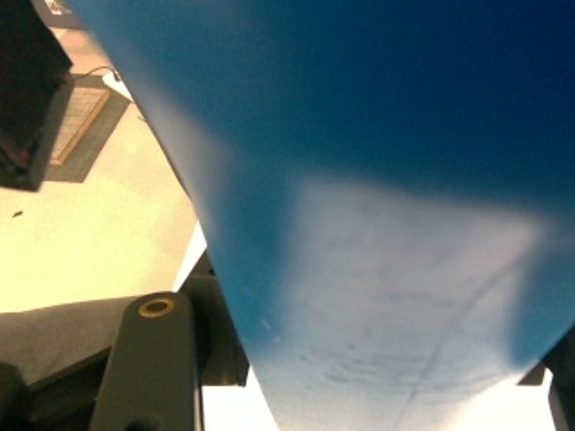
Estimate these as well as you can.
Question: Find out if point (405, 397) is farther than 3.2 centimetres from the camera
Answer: Yes

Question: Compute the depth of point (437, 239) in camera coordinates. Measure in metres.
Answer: 0.043 metres

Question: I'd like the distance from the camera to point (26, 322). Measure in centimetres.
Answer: 40.5 centimetres

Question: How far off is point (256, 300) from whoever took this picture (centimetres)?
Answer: 6.4 centimetres

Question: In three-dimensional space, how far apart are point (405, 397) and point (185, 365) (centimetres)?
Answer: 4.1 centimetres

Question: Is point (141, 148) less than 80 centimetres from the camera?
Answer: No

